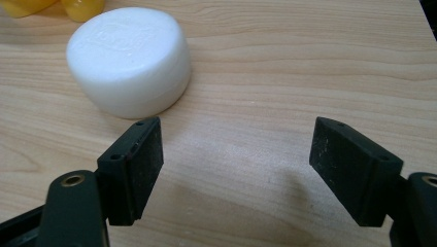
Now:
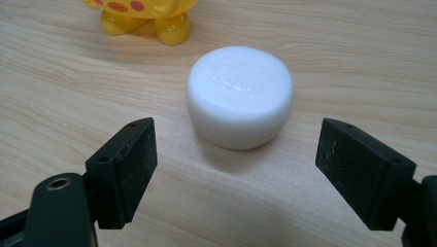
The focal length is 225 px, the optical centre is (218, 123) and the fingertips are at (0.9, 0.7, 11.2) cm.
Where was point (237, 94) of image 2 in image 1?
[116, 54]
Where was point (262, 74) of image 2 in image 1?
[146, 31]
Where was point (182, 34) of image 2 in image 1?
[93, 9]
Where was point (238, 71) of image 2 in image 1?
[122, 31]
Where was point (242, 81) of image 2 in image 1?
[123, 41]
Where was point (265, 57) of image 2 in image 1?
[154, 14]
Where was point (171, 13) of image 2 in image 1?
out of view
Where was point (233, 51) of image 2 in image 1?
[121, 13]
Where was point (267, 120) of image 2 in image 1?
[147, 77]
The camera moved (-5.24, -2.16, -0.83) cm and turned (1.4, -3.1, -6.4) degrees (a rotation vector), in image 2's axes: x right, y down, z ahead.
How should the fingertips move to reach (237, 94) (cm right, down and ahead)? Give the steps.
Same point in image 1: (116, 54)
Lens distortion: small
Without the rotation = (116, 54) rotated by (-1.4, 3.1, 6.4) degrees = (139, 51)
Shift in x = 139 - 237 = -98 px
Pixels from centre = 139 - 218 = -79 px
Depth = (focal length × move right - pixels from centre × move ahead) / shift = (225 × (-5.24) - (-79) × (-0.83)) / (-98) = (-1179 - 65.57) / (-98) = -1244.57 / (-98) = 12.7 cm
Right of the camera = (x - centre x) × depth / focal length = (237 - 218) × 12.7 / 225 = 1.1 cm
Down from the camera = (y - centre y) × depth / focal length = (94 - 123) × 12.7 / 225 = -1.6 cm
From the fingertips = (right, down, depth) - fingertips = (1.1, -1.6, 12.7) - (0.9, 0.7, 11.2) = (0.2, -2.3, 1.5) cm
Would closing now pinch that exact spot? no
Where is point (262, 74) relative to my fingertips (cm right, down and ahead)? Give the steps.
Same point in image 1: (146, 31)
Lens distortion: small
Without the rotation = (146, 31) rotated by (-1.4, 3.1, 6.4) degrees = (170, 32)
Shift in x = 170 - 262 = -92 px
Pixels from centre = 170 - 218 = -48 px
Depth = (focal length × move right - pixels from centre × move ahead) / shift = (225 × (-5.24) - (-48) × (-0.83)) / (-92) = (-1179 - 39.84) / (-92) = -1218.84 / (-92) = 13.2 cm
Right of the camera = (x - centre x) × depth / focal length = (262 - 218) × 13.2 / 225 = 2.6 cm
Down from the camera = (y - centre y) × depth / focal length = (74 - 123) × 13.2 / 225 = -2.9 cm
From the fingertips = (right, down, depth) - fingertips = (2.6, -2.9, 13.2) - (0.9, 0.7, 11.2) = (1.7, -3.6, 2.0) cm
Would closing now pinch that exact spot? no
